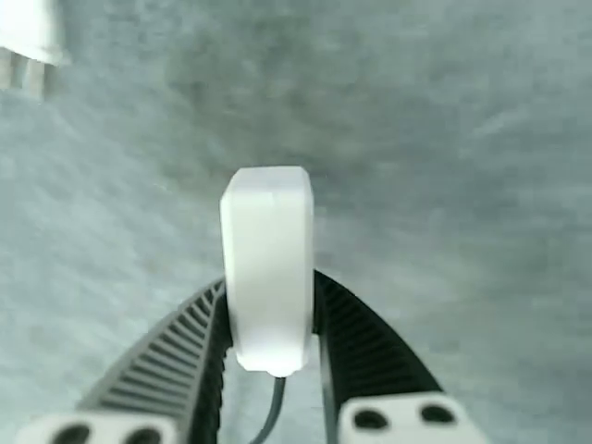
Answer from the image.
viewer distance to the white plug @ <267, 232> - 105 mm
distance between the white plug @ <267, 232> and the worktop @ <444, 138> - 71 mm
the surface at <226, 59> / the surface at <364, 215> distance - 71 mm
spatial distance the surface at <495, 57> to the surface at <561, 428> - 141 mm
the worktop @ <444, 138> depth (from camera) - 137 mm
